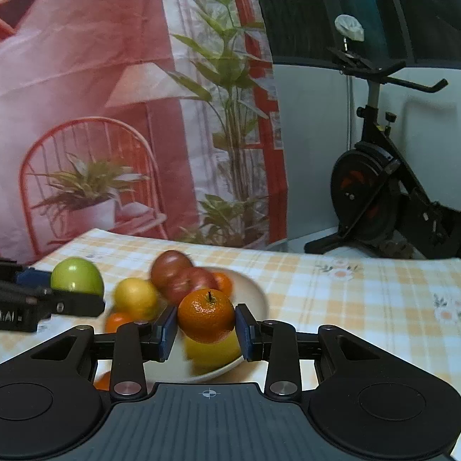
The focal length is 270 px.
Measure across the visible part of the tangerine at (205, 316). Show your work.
Actual size ≈ 2.9 cm
Opposite edges: (205, 288), (205, 343)
Size in the image = 343 - 288 = 55 px
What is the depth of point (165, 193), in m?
0.80
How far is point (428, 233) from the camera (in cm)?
77.6
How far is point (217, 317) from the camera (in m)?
0.13
